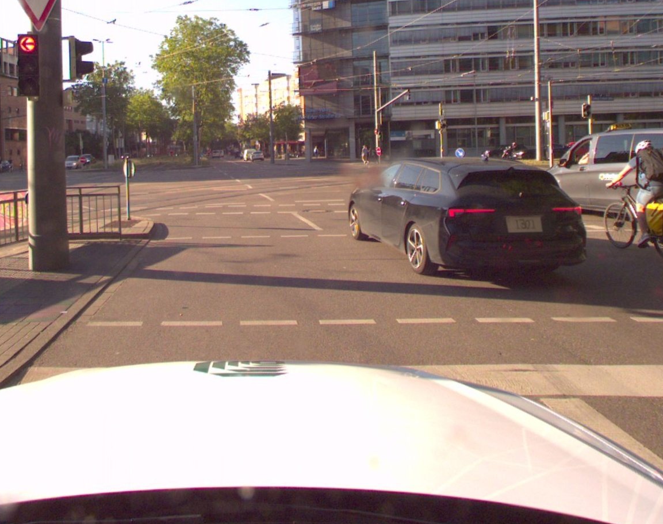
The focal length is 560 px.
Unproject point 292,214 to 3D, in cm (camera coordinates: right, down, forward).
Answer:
(-99, -113, 1362)

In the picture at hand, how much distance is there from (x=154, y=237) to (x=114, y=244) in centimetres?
104

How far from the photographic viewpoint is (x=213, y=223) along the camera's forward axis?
1177 cm

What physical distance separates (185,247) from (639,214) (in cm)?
667

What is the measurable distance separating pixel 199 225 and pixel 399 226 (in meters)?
5.36

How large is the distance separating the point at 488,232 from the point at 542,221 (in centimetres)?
59

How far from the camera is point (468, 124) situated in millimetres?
61692

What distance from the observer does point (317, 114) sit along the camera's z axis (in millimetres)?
62901

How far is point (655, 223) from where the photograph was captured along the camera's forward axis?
27.0 ft

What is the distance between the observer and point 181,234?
1027 cm

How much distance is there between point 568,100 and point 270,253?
6030 cm

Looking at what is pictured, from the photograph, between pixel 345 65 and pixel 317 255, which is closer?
pixel 317 255

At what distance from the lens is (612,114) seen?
63.0 metres

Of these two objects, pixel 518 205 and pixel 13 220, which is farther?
pixel 13 220

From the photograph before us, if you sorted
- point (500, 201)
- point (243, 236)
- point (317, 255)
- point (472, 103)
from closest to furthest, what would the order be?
1. point (500, 201)
2. point (317, 255)
3. point (243, 236)
4. point (472, 103)

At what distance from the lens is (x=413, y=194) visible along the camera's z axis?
289 inches

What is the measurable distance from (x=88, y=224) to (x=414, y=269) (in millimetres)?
6966

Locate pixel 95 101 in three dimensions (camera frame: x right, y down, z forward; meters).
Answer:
(-29.72, -19.38, 64.31)

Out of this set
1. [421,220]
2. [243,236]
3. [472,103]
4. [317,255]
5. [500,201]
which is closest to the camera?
[500,201]

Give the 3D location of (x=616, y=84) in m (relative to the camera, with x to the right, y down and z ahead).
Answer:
(28.82, -18.23, 61.09)

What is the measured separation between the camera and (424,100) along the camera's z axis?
5995 cm

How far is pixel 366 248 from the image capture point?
9042mm

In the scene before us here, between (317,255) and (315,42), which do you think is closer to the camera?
(317,255)
